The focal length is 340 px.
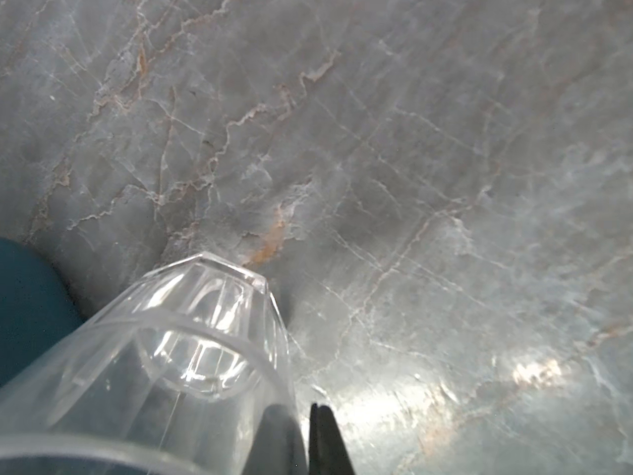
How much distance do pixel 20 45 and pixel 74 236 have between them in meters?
0.09

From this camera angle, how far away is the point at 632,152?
0.11m

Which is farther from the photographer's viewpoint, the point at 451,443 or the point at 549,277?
the point at 451,443

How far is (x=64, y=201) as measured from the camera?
16.0 cm

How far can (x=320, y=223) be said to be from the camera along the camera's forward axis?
13.4cm

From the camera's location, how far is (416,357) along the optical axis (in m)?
0.14

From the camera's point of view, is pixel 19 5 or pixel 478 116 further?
pixel 19 5

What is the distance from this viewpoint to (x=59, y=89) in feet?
0.48

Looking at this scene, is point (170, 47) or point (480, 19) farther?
point (170, 47)

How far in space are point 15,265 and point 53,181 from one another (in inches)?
1.60

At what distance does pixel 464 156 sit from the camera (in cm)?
11.8

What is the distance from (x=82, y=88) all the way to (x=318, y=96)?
108mm

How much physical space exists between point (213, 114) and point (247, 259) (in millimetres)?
57

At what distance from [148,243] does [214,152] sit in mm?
54

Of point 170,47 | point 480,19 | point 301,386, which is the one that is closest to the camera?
point 480,19

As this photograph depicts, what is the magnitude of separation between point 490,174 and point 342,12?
7.2 cm

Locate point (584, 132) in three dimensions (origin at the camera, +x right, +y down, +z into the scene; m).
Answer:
(0.081, -0.030, 0.109)

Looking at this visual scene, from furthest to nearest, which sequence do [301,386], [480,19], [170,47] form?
[301,386], [170,47], [480,19]

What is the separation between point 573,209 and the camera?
4.51 inches

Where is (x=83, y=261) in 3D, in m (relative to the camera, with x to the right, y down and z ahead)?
(-0.119, 0.011, 0.166)

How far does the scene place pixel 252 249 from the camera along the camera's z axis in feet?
0.47

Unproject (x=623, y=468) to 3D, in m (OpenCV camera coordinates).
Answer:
(0.108, 0.077, 0.130)

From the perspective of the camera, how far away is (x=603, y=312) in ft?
0.39
